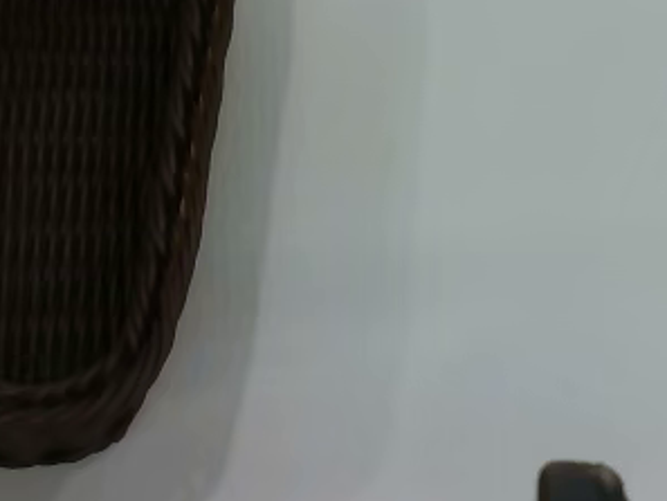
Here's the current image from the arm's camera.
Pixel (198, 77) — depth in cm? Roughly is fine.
Its depth is about 47 cm.

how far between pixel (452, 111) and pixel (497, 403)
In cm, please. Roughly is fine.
About 13 cm apart.

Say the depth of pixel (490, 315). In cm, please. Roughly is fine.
Its depth is about 49 cm.

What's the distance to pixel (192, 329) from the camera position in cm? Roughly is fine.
Roughly 50 cm.

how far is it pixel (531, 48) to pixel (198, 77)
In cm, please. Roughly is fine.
approx 15 cm

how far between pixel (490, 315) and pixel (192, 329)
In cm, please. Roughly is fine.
It's about 11 cm.

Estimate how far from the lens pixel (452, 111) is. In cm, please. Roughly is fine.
Approximately 54 cm.

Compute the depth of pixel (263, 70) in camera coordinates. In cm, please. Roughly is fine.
Depth: 56 cm.

